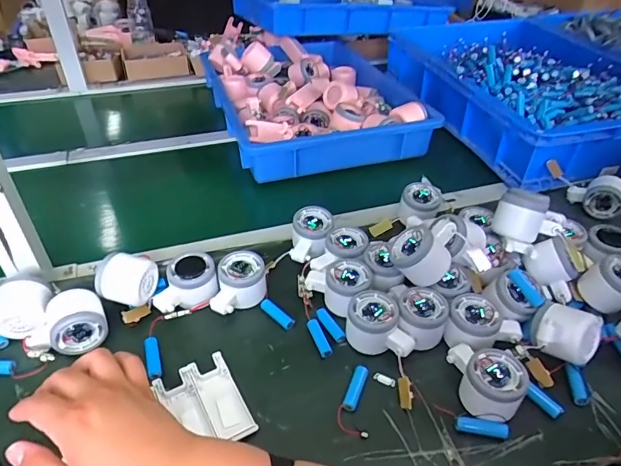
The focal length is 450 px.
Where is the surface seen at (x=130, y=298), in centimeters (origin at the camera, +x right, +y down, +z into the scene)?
(-21.4, 7.8, 53.7)

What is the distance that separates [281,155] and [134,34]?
73.9cm

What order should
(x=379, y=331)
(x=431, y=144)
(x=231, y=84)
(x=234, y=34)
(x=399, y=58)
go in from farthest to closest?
(x=234, y=34) → (x=399, y=58) → (x=231, y=84) → (x=431, y=144) → (x=379, y=331)

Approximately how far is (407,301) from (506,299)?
4.50 inches

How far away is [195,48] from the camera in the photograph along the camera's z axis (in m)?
1.172

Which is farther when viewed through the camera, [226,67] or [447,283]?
[226,67]

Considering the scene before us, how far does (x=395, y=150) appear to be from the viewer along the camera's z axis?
2.662 feet

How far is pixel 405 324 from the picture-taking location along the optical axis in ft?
1.692

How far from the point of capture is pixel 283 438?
44.9cm

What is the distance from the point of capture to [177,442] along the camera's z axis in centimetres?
35.7

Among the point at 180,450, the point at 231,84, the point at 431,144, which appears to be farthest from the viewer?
the point at 231,84

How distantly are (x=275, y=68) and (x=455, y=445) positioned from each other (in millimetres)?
874

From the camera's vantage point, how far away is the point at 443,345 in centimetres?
53.1

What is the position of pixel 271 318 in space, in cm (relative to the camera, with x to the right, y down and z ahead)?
(-4.8, 10.6, 56.1)

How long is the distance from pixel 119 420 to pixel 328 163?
0.554m

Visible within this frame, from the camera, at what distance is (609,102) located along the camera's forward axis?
80.7 cm

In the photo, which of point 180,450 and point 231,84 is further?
point 231,84

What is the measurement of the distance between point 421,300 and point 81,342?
0.394 metres

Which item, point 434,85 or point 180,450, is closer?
point 180,450

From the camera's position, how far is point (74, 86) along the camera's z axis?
3.490ft

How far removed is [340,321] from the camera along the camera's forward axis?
54.7cm

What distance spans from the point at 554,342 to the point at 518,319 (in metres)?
0.056

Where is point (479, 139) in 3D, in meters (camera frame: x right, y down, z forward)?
(0.316, -0.174, 0.844)
